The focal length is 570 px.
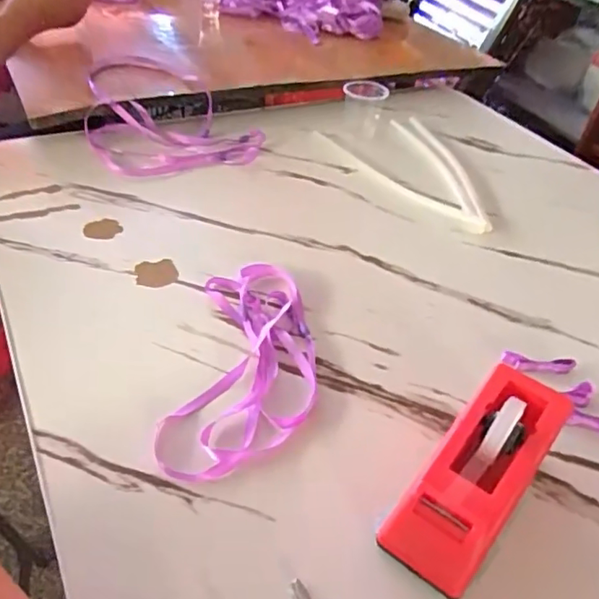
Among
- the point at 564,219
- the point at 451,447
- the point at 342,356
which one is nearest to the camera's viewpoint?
the point at 451,447

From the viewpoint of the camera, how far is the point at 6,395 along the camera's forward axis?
1233 millimetres

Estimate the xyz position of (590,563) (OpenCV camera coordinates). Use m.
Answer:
(0.196, 0.178, 0.380)

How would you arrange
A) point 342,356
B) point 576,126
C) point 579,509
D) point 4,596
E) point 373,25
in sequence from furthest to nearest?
1. point 576,126
2. point 373,25
3. point 342,356
4. point 579,509
5. point 4,596

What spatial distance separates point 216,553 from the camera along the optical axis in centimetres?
35.3

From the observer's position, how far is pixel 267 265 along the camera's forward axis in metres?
0.588

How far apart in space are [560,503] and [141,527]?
0.297m

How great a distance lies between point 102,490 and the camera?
380 millimetres

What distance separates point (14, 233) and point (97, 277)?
12.5cm

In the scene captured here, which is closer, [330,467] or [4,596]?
[4,596]

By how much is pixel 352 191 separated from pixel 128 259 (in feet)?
1.033

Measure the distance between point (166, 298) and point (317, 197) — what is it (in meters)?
0.286

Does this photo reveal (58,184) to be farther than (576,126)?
No

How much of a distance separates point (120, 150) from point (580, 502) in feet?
2.190

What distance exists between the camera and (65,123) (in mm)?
782

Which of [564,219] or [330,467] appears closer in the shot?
[330,467]

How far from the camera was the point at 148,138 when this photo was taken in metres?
0.799

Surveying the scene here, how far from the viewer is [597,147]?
65.91 inches

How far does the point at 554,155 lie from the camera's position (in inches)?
34.61

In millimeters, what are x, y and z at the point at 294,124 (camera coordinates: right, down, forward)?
(-9, -272, 906)

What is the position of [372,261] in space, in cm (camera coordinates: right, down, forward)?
(7.9, -4.0, 62.6)

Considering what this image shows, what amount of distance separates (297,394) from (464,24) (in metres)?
2.136

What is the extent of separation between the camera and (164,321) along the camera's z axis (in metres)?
0.517
